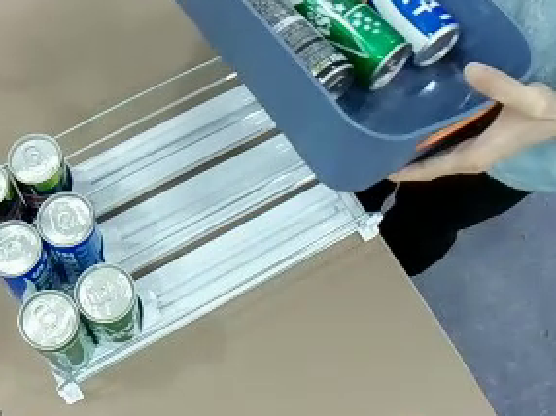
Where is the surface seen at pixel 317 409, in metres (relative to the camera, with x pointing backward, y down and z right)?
(-0.699, 0.205, 0.044)

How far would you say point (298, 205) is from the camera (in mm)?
771

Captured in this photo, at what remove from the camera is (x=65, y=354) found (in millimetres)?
586

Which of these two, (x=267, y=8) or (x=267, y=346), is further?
(x=267, y=346)

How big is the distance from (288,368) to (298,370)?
0.034 feet

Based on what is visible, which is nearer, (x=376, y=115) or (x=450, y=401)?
(x=376, y=115)

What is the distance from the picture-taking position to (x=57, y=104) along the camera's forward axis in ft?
2.572

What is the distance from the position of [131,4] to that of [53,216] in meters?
0.375

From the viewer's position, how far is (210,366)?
69.9 centimetres

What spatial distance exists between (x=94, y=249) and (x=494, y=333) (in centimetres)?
137.8

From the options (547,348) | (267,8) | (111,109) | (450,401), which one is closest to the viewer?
(267,8)

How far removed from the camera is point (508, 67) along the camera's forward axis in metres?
0.558

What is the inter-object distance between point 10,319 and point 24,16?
0.389 metres

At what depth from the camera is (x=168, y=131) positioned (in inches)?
30.80

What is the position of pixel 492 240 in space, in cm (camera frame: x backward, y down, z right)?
(-183.8, 8.2, 58.3)

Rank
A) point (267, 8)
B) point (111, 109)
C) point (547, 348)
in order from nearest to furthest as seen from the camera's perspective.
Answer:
point (267, 8) → point (111, 109) → point (547, 348)

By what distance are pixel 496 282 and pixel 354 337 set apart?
1.180 m

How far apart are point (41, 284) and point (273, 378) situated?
0.831 feet

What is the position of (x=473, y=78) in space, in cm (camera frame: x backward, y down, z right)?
(-48.6, -9.2, 14.1)

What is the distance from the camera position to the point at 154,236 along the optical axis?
0.735 meters

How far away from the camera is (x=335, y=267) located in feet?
2.481

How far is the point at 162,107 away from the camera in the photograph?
2.614 ft

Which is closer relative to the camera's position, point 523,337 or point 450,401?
point 450,401
